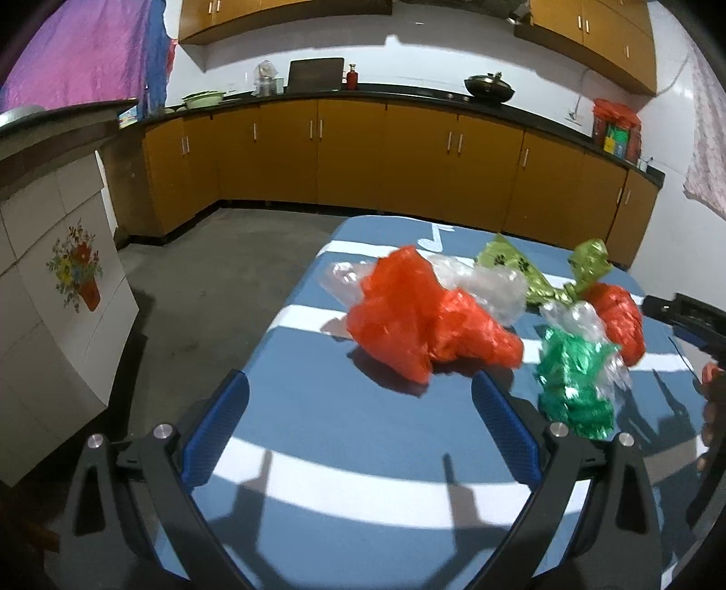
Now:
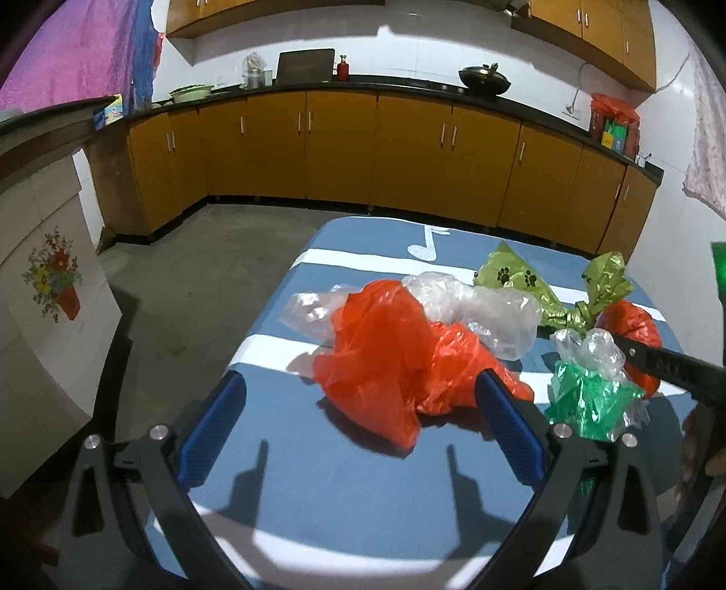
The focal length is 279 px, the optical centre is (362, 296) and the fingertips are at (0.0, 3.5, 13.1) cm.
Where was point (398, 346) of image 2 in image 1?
[415, 295]
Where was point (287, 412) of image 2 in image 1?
[322, 363]
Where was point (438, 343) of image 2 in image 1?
[444, 300]
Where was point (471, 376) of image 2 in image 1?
[471, 327]
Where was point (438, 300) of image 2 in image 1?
[443, 274]
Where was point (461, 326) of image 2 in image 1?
[462, 290]
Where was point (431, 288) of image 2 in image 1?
[438, 266]
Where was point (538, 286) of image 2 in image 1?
[531, 271]
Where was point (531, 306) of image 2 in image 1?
[519, 277]
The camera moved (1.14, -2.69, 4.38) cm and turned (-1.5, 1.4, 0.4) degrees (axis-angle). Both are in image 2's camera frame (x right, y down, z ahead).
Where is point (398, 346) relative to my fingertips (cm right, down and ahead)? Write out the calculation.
Same point in image 1: (415, 295)
Lens distortion: small
Corrected for the turn = (415, 295) rotated by (1.5, -1.4, -0.4) degrees = (408, 287)
Parallax in y = 287 - 346 = -59 px
Pixels from centre = 287 - 296 = -9 px
Depth = (focal length * move down - pixels from centre * move ahead) / parallax = (279 * (-2.69) - (-9) * 4.38) / (-59) = (-750.51 - (-39.42)) / (-59) = -711.09 / (-59) = 12.1 cm
Right of the camera = (x - centre x) * depth / focal length = (398 - 362) * 12.1 / 279 = 1.6 cm
Down from the camera = (y - centre y) * depth / focal length = (346 - 296) * 12.1 / 279 = 2.2 cm
From the fingertips = (right, down, depth) - fingertips = (1.6, 2.2, 12.1) - (0.0, 3.5, 13.1) = (1.6, -1.3, -1.0) cm
Between the fingers? maybe
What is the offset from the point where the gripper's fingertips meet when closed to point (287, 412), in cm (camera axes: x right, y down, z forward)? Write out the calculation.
Same point in image 1: (322, 363)
Lens distortion: too large to triangulate
Depth: about 15.5 cm
Right of the camera: about -4.6 cm
Down from the camera: about 7.1 cm
From the fingertips = (right, down, depth) - fingertips = (-4.6, 7.1, 15.5) - (0.0, 3.5, 13.1) = (-4.6, 3.6, 2.4) cm
Between the fingers? no
